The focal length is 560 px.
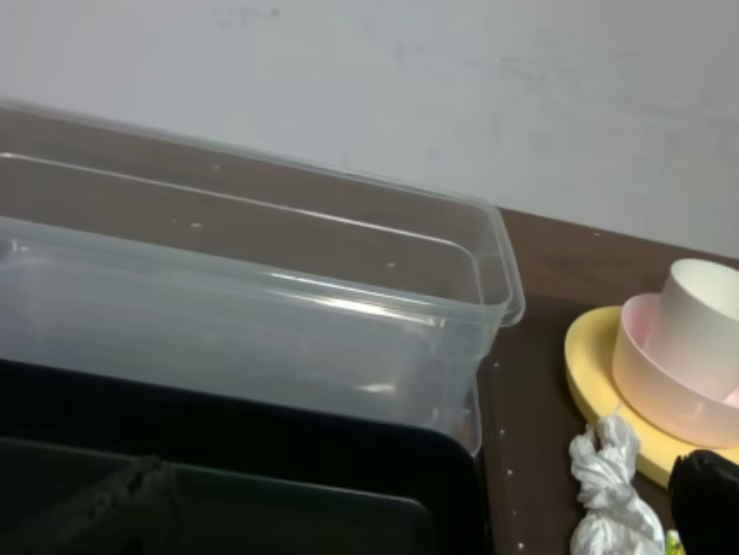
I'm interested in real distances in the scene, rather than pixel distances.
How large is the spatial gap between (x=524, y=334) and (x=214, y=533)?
0.255 m

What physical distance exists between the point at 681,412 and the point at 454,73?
37.8 cm

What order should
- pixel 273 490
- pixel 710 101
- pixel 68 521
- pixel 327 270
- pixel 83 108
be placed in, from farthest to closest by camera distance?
pixel 83 108 → pixel 710 101 → pixel 327 270 → pixel 273 490 → pixel 68 521

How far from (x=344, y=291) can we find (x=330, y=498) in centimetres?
10.4

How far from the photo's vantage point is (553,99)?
549 millimetres

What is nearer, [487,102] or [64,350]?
[64,350]

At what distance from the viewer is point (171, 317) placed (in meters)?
0.268

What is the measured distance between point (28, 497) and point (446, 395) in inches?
7.59

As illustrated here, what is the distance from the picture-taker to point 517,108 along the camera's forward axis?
1.828 feet

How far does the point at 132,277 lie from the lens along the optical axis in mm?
254

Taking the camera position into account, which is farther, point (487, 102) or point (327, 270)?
point (487, 102)

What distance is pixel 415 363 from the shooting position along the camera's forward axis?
0.274 m

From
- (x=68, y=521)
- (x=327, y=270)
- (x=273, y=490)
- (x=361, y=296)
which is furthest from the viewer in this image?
(x=327, y=270)

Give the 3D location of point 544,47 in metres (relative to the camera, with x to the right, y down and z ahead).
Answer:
(0.168, -0.221, 0.527)

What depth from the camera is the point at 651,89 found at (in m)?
0.532

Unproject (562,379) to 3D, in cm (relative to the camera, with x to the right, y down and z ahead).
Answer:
(13.2, 7.0, 37.3)

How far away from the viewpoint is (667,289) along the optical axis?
33.4 centimetres

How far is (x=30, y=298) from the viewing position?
0.269m

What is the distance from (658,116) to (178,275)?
503mm

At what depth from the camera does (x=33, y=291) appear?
0.266m

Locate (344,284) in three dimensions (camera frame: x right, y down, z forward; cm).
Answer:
(-1.0, 0.3, 25.0)

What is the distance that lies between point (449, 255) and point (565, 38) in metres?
0.293

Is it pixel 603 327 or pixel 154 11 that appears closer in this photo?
pixel 603 327
